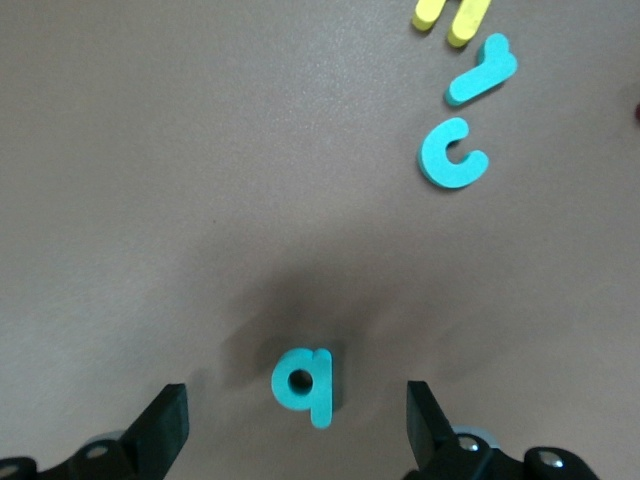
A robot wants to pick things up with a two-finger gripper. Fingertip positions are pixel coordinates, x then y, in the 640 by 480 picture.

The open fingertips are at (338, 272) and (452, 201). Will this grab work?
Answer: No

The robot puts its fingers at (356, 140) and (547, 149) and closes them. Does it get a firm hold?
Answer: Yes

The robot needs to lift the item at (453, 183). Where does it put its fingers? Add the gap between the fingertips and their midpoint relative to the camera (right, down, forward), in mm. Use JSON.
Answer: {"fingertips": [[391, 197], [507, 120]], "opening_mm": 53, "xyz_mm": [48, -33, 149]}

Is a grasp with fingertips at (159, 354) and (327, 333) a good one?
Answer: No

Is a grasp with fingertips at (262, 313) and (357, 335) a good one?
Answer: No

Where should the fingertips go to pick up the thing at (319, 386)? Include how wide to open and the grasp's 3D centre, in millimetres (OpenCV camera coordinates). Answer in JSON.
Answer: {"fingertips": [[249, 383], [356, 385]], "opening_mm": 45, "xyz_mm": [-9, 59, 163]}

